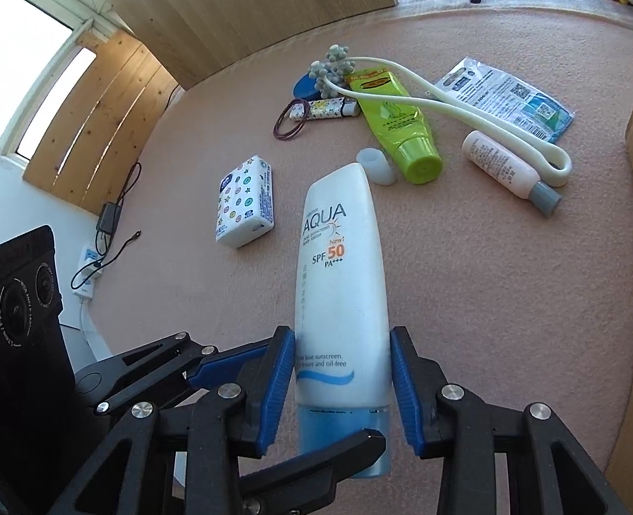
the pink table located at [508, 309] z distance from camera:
13.8 cm
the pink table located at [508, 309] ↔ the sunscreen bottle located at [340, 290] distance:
9.8 cm
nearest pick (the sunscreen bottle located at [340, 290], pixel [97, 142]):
The sunscreen bottle located at [340, 290]
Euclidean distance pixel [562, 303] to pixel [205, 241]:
32.4 cm
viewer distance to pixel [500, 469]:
10.9 cm
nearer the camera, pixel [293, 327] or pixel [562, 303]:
Pixel [562, 303]
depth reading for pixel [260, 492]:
6.6 cm
